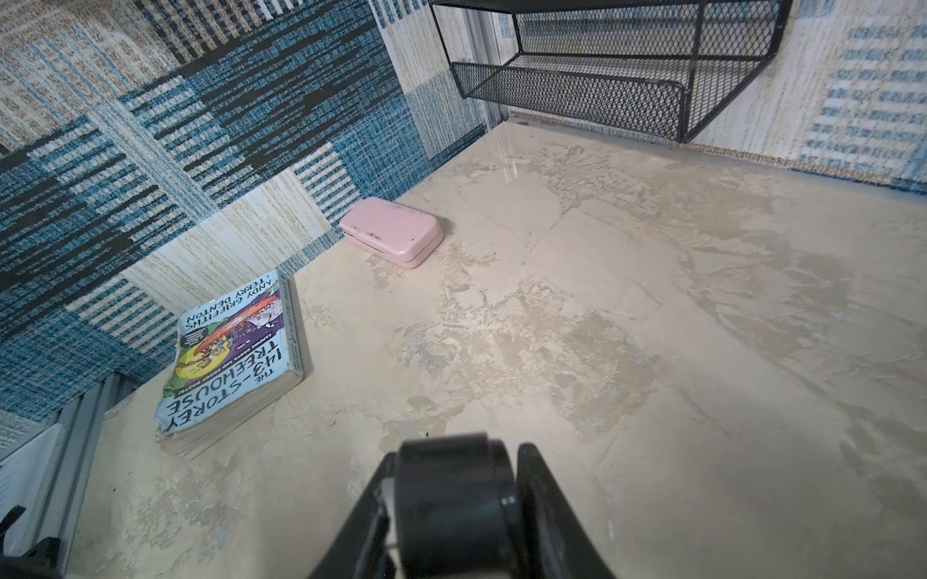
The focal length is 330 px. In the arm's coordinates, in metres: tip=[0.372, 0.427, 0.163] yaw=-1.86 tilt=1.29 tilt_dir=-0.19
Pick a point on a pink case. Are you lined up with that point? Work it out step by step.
Pink case: pixel (387, 227)
Going straight down, the gripper lands at: (454, 471)
Error right in the picture: about -0.123 m
Error up in the picture: about 0.313 m
Picture right, in the arm's axes = (cos(yaw), sin(yaw)) = (cos(-1.86), sin(-1.86)) = (-0.285, -0.958)
Picture up, in the arm's axes = (-sin(yaw), cos(yaw)) = (0.958, -0.285)
Move = error right * picture right + error up * picture up = -0.123 * (-0.285, -0.958) + 0.313 * (0.958, -0.285) = (0.335, 0.029) m
Goal = tip + move = (0.372, 0.427) + (0.335, 0.029) = (0.707, 0.456) m
Length of the move = sqrt(0.335^2 + 0.029^2) = 0.336 m
Lined up (within 0.02 m)? 0.336 >= 0.02, so no
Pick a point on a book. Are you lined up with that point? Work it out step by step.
Book: pixel (239, 366)
Going straight down, the gripper lands at: (454, 471)
Error right in the picture: about -0.282 m
Error up in the picture: about 0.165 m
Picture right, in the arm's axes = (cos(yaw), sin(yaw)) = (cos(-1.86), sin(-1.86)) = (-0.285, -0.958)
Picture up, in the arm's axes = (-sin(yaw), cos(yaw)) = (0.958, -0.285)
Move = error right * picture right + error up * picture up = -0.282 * (-0.285, -0.958) + 0.165 * (0.958, -0.285) = (0.238, 0.223) m
Goal = tip + move = (0.372, 0.427) + (0.238, 0.223) = (0.610, 0.650) m
Length of the move = sqrt(0.238^2 + 0.223^2) = 0.326 m
Lined up (within 0.02 m)? 0.326 >= 0.02, so no
